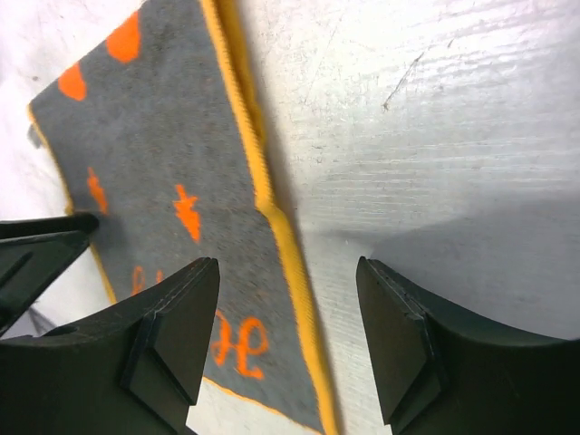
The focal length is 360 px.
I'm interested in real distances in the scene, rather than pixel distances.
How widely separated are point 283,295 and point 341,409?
7.0 centimetres

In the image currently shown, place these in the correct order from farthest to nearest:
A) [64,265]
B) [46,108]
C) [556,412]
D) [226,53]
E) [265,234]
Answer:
[46,108] > [64,265] > [265,234] > [226,53] > [556,412]

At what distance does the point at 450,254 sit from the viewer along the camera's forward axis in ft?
0.416

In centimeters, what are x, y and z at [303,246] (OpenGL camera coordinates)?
(0.7, -1.5, -17.2)

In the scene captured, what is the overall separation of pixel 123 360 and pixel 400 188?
10.4cm

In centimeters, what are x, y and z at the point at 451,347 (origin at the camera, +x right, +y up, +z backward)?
(3.0, -2.4, -6.4)

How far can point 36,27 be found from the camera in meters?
0.285

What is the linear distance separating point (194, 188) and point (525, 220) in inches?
6.40

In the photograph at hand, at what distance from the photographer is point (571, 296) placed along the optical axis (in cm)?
10.7

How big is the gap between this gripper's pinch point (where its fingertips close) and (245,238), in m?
0.049

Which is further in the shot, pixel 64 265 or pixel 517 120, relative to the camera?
pixel 64 265

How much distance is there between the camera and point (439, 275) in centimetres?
13.2

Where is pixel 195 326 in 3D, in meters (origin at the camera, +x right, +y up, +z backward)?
(-0.030, -0.035, -0.113)

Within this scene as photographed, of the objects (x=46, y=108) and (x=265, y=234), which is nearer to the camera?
(x=265, y=234)

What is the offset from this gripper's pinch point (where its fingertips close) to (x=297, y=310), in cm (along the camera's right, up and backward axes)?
(0.8, -3.0, -3.7)

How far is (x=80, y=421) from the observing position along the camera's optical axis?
0.057 metres

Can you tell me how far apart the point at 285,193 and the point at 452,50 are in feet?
0.292

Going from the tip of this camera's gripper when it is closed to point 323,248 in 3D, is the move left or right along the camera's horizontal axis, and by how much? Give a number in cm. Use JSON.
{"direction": "right", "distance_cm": 1.9}

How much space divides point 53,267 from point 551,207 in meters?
0.292

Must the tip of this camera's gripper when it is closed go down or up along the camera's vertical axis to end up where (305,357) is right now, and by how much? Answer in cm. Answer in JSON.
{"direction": "down", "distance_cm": 5.9}

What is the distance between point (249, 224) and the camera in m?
0.187

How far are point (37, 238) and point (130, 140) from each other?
3.83 inches

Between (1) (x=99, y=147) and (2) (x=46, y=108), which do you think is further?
(2) (x=46, y=108)

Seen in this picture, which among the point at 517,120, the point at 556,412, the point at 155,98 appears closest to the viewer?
the point at 556,412

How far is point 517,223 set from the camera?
0.110 meters

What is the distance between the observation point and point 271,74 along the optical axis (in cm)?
15.2

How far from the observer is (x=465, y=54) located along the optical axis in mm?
105
